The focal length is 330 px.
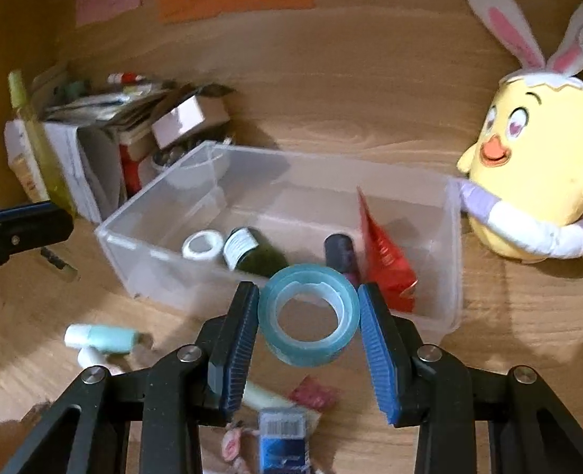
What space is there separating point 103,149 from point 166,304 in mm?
207

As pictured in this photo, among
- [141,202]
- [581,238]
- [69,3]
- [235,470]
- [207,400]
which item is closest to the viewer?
[207,400]

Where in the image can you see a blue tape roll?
(309, 318)

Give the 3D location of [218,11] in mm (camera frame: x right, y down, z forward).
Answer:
(-92, -269, 319)

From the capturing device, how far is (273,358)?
0.734 feet

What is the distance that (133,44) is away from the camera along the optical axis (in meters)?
0.370

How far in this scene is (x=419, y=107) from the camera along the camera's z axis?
0.332 m

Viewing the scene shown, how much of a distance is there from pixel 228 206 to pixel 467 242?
10.43 inches

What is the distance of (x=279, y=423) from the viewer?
0.166 m

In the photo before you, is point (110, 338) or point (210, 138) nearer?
point (110, 338)

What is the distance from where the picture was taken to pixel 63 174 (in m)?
0.343

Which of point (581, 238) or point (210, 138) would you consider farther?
point (210, 138)

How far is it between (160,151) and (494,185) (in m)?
0.366

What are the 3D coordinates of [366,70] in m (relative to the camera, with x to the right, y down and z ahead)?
(0.083, -0.185, 0.325)

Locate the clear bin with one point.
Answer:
[454,242]

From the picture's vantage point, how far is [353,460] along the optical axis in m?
0.161

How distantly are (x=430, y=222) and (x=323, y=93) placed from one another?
0.193 metres

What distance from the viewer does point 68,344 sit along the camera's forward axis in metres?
0.222

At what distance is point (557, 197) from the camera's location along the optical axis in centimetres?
18.9
